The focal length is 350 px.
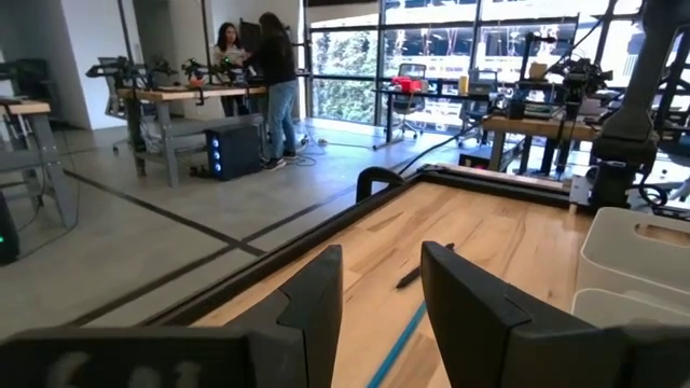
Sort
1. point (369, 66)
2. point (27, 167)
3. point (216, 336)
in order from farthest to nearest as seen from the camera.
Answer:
point (369, 66) → point (27, 167) → point (216, 336)

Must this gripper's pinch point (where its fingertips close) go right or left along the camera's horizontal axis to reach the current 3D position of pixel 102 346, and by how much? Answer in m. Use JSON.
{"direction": "left", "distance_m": 0.035}

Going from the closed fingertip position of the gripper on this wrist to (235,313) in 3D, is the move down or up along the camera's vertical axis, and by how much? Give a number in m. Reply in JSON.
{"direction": "down", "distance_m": 0.102}

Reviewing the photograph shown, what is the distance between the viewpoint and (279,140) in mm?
3904

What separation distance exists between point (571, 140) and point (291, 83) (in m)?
2.768

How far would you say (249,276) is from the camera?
1.363 ft

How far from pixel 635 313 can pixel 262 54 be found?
3.728 m

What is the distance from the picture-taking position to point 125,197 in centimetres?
313.3

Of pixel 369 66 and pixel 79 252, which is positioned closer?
pixel 79 252

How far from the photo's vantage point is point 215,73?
374.5 cm

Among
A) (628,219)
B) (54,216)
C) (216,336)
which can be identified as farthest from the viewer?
(54,216)

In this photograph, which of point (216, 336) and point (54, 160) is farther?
point (54, 160)

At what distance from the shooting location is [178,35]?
501.0 cm

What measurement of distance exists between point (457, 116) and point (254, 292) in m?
4.661

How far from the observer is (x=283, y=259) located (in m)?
0.458

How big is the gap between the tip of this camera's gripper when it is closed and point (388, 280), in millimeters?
335

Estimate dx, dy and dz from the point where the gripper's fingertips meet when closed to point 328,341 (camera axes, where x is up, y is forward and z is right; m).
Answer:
(-0.013, -0.032, -0.015)

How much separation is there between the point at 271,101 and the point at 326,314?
386.3 cm

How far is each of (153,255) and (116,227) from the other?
0.638 meters

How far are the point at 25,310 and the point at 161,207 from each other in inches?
51.72

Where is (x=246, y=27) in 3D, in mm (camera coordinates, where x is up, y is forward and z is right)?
(1784, 3625, -1069)

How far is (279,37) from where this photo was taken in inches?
135.30

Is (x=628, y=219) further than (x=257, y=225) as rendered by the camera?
No

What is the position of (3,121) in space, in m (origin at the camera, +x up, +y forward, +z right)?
(0.518, 2.325, -2.313)

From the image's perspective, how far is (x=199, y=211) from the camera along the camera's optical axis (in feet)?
9.364

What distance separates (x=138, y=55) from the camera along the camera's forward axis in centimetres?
515.8

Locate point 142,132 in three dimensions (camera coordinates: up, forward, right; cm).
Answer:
(71.3, 372.3, -221.0)
